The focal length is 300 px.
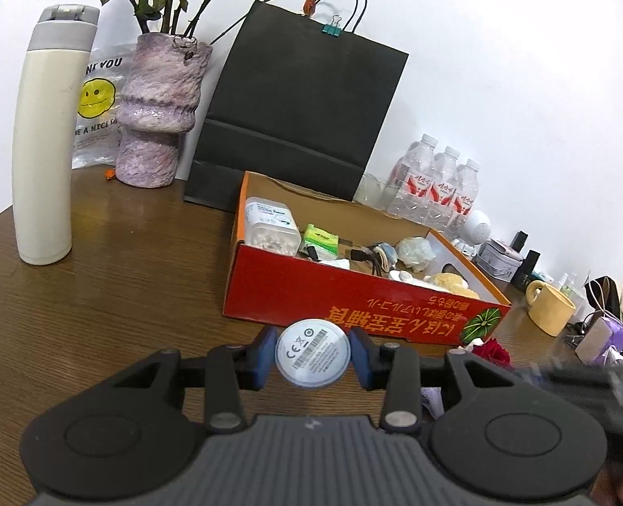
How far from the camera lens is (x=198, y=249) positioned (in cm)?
31.4

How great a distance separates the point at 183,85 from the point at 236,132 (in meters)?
0.109

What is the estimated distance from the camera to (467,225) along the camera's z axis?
0.595 meters

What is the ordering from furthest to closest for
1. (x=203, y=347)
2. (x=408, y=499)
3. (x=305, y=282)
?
(x=305, y=282) > (x=203, y=347) > (x=408, y=499)

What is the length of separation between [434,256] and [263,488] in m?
0.442

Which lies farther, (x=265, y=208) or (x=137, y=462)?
(x=265, y=208)

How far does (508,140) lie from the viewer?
56.1cm

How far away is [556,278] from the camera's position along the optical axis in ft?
2.704

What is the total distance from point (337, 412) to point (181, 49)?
453 millimetres

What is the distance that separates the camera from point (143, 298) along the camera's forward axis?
0.720 ft

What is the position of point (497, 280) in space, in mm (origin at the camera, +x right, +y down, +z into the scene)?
(462, 67, 645)

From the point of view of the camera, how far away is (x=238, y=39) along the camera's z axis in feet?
1.084

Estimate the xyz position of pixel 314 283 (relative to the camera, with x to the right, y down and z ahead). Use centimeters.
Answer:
(0.3, 2.3, 23.1)

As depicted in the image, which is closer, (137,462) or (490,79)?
(137,462)

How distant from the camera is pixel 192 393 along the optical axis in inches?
6.36

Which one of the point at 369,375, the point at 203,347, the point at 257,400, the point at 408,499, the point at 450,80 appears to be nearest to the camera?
the point at 408,499

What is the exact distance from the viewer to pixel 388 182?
0.574 metres

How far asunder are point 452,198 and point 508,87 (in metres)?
0.316

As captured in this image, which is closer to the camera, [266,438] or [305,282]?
[266,438]

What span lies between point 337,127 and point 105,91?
0.385m

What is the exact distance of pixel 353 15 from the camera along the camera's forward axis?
409 mm

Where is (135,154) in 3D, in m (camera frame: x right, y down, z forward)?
(-0.264, -0.149, 0.378)

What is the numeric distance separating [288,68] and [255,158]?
14.1 cm
